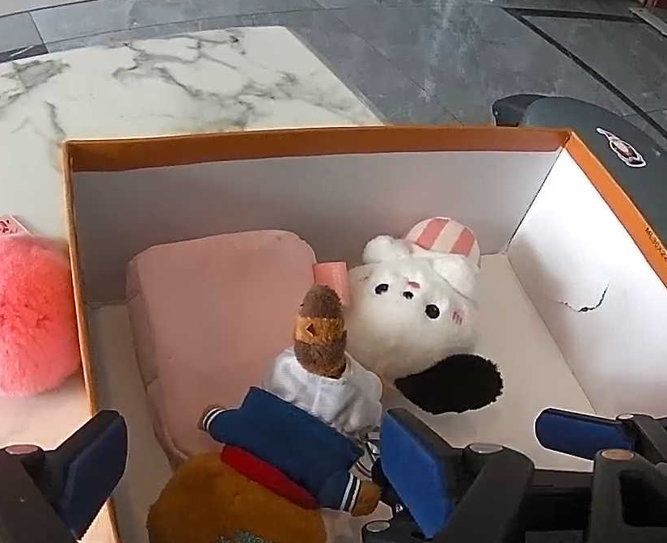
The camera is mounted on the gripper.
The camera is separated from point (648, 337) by 12 in.
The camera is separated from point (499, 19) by 74 in.
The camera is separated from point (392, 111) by 51 in.
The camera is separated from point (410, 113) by 52 in.
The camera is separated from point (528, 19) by 78 in.
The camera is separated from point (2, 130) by 15 in.
